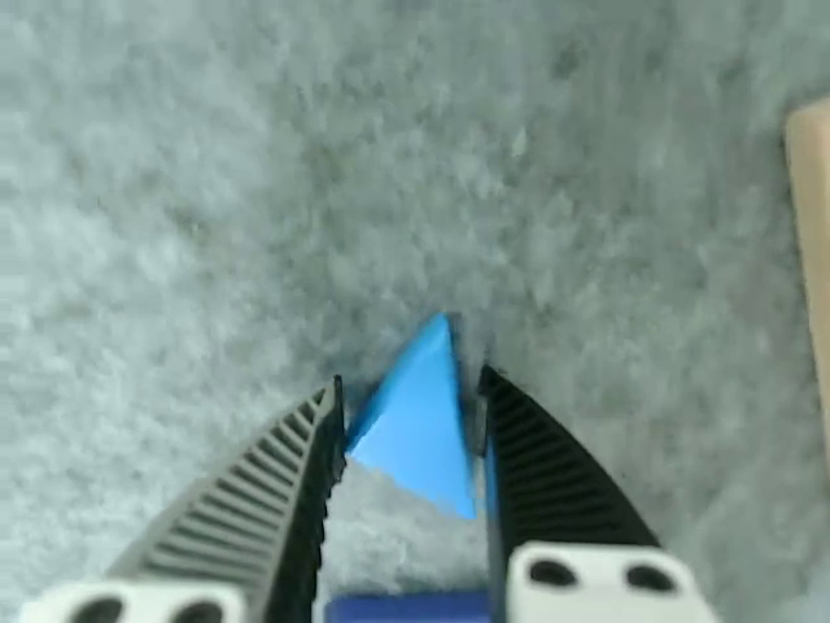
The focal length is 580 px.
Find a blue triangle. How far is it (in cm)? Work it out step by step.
Pixel: (407, 431)
Endpoints: (352, 430), (459, 415)
Apparent size = √((459 - 352)² + (430 - 415)²) = 108 px
Physical size ≈ 2.2 cm
Depth = focal length × physical size / apparent size = 580 × 2.2 / 108 = 11.8 cm
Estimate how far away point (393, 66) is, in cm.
9.7
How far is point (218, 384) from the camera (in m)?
0.119
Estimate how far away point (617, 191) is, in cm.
10.7
